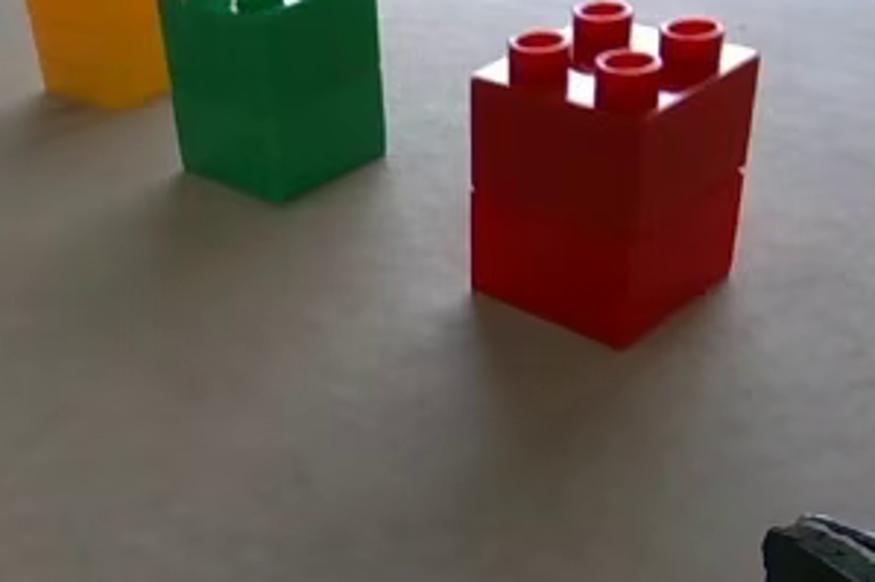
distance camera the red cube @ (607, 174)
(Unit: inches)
~7 inches.
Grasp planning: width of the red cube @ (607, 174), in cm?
~4 centimetres.
